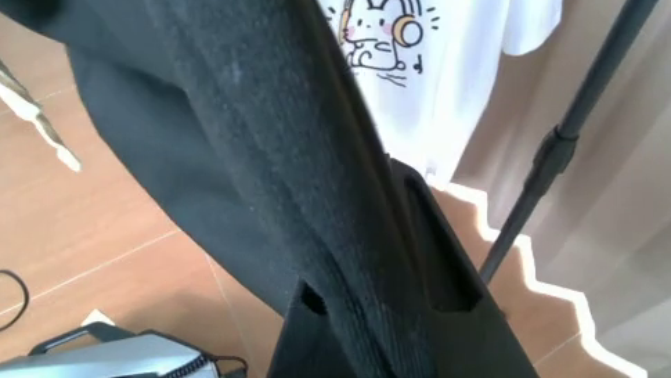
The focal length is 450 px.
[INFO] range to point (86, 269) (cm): 122.9
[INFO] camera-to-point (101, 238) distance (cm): 128.3
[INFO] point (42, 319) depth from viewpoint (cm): 114.9
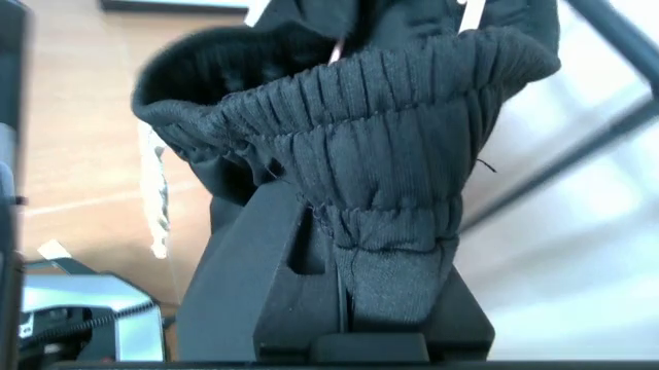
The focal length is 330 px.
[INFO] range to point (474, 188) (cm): 99.8
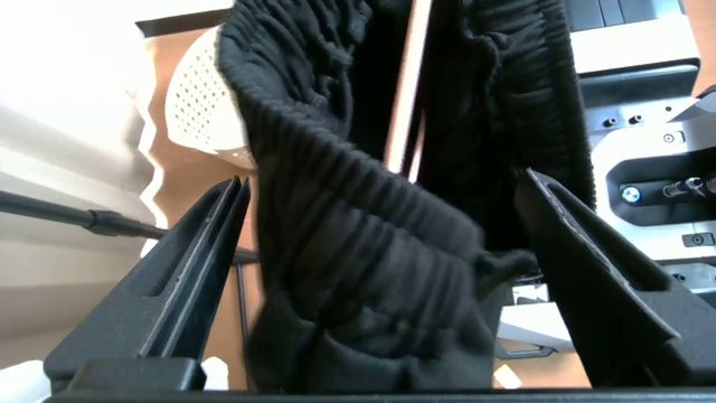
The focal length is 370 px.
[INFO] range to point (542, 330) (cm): 92.8
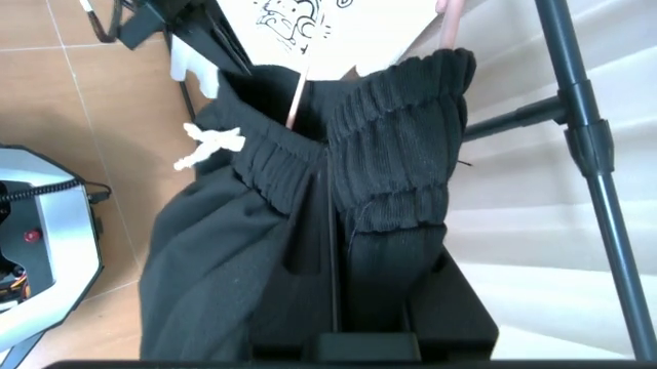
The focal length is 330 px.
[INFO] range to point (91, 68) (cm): 109.5
